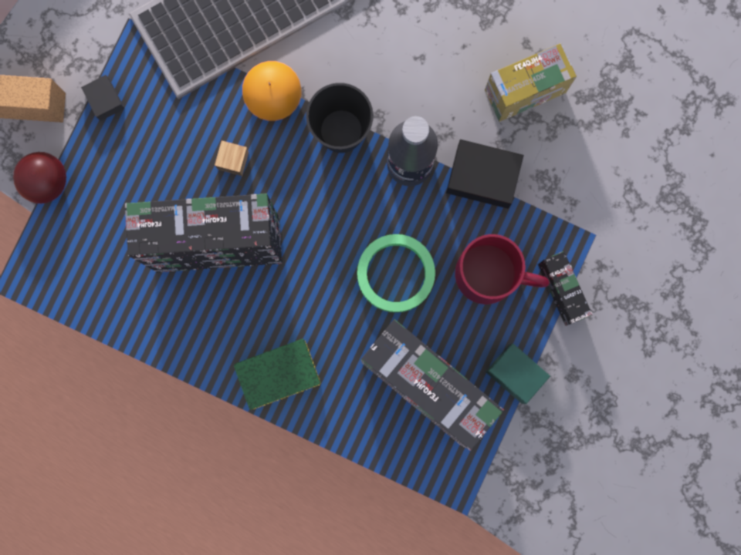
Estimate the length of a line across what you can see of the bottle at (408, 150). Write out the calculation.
True span ≈ 5.8 cm
Edge pixels: (387, 149), (436, 152)
Span in the image = √((436 - 387)² + (152 - 149)²) = 49 px
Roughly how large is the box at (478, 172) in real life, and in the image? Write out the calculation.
True span ≈ 8.4 cm
Edge pixels: (452, 166), (516, 182)
Span in the image = √((516 - 452)² + (182 - 166)²) = 66 px
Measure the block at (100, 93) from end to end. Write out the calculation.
True span ≈ 4.9 cm
Edge pixels: (94, 81), (111, 114)
Span in the image = √((111 - 94)² + (114 - 81)²) = 37 px
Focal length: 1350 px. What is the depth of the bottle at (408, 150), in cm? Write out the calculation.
Depth = focal length × true span / span in the image = 1350 × 5.8 / 49 = 159.8 cm
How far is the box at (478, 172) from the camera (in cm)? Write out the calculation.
Depth = focal length × true span / span in the image = 1350 × 8.4 / 66 = 171.8 cm
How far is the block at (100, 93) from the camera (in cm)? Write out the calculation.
Depth = focal length × true span / span in the image = 1350 × 4.9 / 37 = 178.8 cm
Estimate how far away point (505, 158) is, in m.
1.726
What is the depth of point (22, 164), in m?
1.711
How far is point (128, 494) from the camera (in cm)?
236.4
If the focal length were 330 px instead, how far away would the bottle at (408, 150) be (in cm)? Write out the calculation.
Depth = focal length × true span / span in the image = 330 × 5.8 / 49 = 39.1 cm
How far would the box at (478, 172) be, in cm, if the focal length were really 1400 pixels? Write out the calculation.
Depth = focal length × true span / span in the image = 1400 × 8.4 / 66 = 178.2 cm
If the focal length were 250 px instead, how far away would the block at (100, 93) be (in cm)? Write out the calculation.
Depth = focal length × true span / span in the image = 250 × 4.9 / 37 = 33.1 cm
